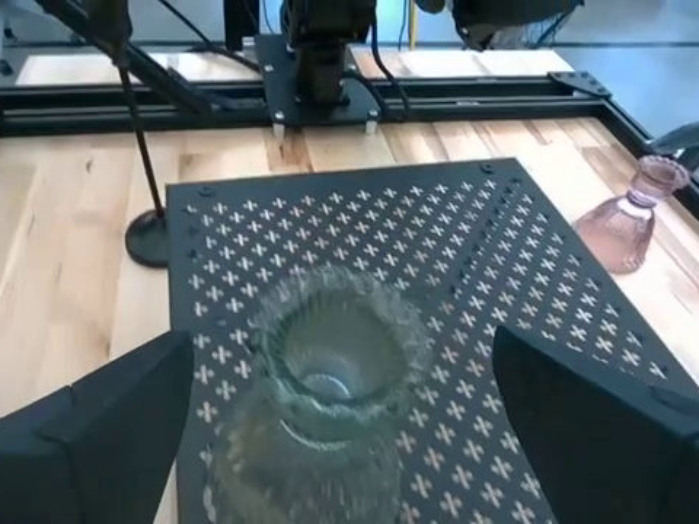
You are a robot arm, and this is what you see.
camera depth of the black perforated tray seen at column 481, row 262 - 248 millimeters.
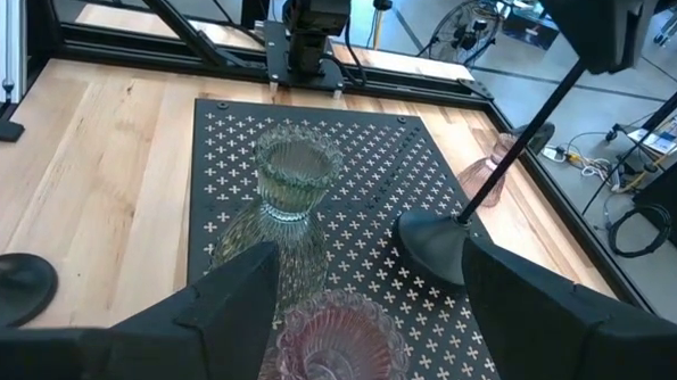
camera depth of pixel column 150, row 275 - 337 millimeters.
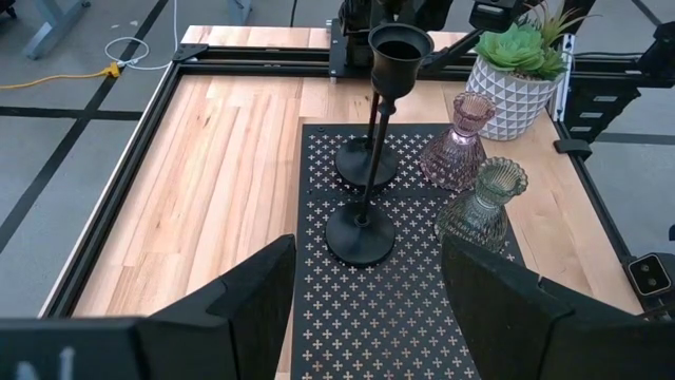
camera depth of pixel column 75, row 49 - 2208 millimeters.
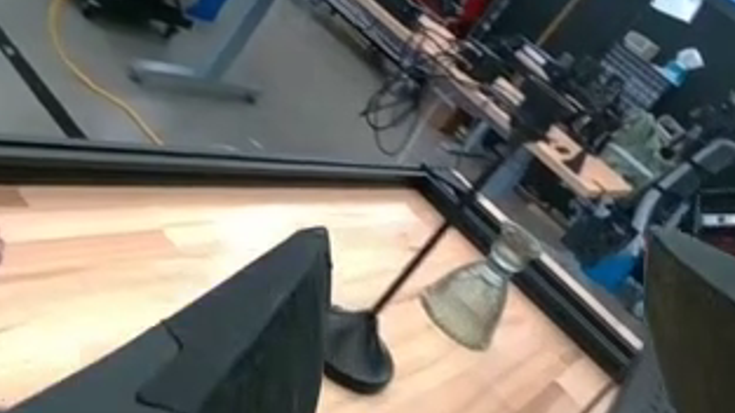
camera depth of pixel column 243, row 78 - 3538 millimeters.
